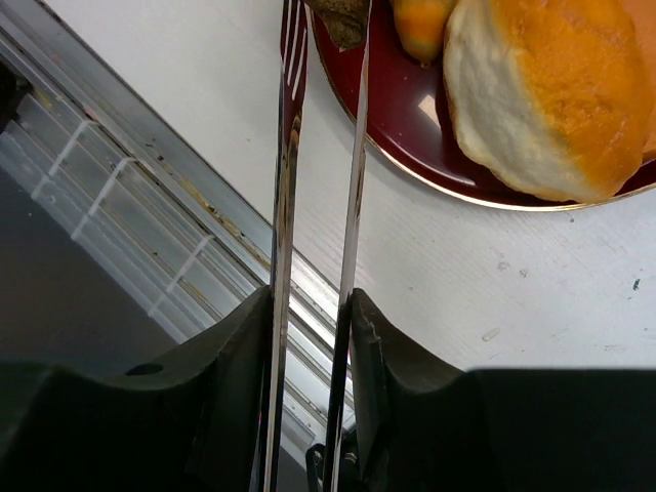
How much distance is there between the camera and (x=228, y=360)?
8.2 centimetres

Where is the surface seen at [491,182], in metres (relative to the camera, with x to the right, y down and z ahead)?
(0.111, -0.047, 0.272)

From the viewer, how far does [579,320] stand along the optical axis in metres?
0.285

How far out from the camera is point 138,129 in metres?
0.341

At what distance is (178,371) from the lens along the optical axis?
73 millimetres

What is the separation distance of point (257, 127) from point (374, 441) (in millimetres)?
289

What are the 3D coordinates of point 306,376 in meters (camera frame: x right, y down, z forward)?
(-0.018, 0.104, 0.336)

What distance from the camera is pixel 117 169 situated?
1.138 ft

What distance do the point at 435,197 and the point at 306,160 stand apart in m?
0.101

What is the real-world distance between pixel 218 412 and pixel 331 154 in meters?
0.256

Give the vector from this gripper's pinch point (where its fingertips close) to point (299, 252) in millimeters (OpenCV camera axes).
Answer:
(-16, -16, 172)

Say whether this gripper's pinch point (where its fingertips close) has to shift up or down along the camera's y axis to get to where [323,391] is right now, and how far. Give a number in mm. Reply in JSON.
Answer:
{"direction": "down", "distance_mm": 100}

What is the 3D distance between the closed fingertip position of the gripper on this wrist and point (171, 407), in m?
0.100

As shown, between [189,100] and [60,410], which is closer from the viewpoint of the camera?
[60,410]

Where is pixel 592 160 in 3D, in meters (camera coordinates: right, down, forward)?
(0.131, -0.046, 0.197)

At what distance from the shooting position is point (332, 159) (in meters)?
0.306

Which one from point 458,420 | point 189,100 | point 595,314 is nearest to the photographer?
point 458,420

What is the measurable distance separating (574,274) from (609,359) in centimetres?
6.7

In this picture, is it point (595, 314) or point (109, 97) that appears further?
point (109, 97)

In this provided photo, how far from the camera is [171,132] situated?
13.13 inches

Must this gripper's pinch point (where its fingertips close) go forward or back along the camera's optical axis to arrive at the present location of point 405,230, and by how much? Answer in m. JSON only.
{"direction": "forward", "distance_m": 0.153}

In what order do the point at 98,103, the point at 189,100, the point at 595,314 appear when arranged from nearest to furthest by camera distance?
the point at 595,314 → the point at 189,100 → the point at 98,103

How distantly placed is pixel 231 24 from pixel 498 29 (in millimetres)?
205

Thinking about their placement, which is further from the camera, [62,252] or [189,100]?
[62,252]

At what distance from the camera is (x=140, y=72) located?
1.070ft

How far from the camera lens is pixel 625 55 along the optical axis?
0.187 metres
